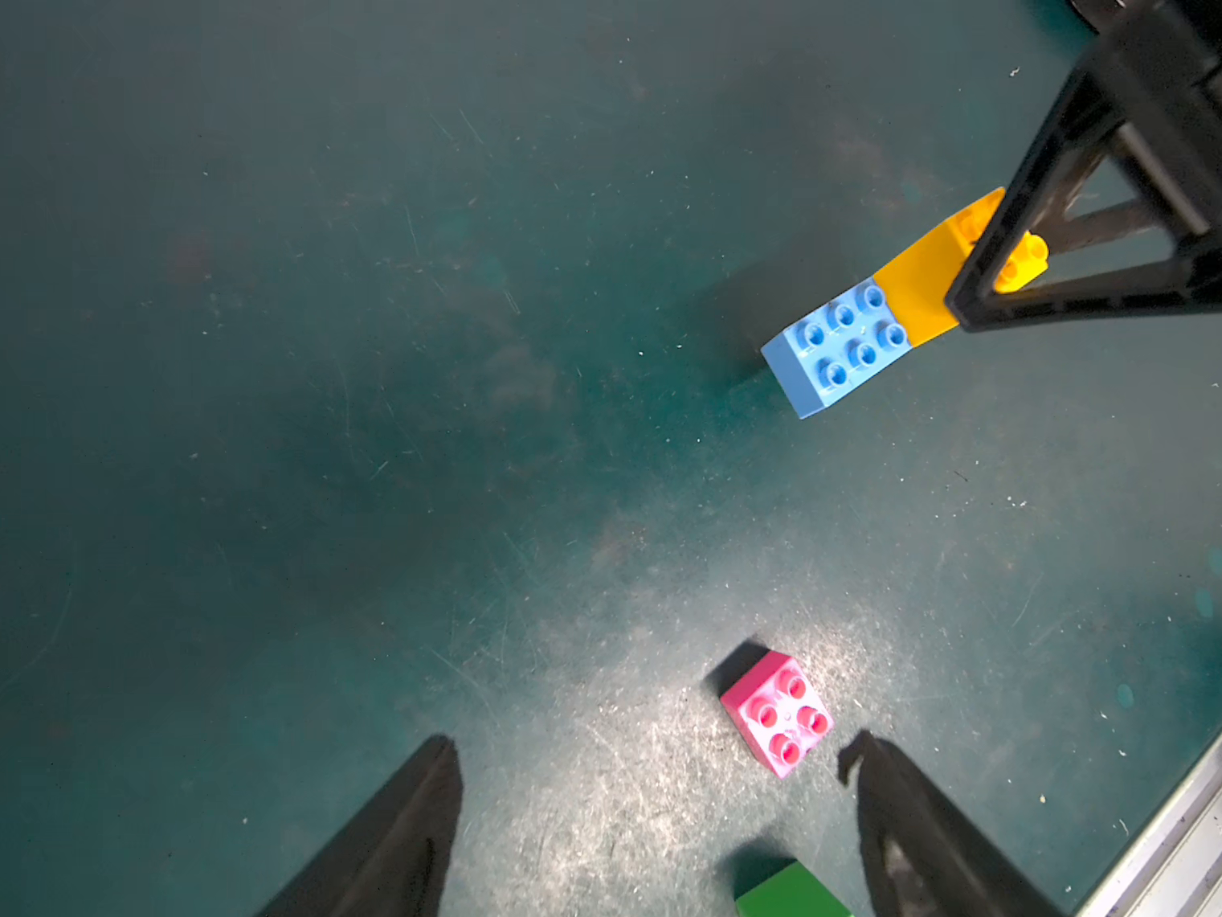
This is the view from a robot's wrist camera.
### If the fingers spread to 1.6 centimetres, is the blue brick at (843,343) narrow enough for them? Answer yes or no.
No

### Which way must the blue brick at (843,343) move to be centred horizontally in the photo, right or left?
left

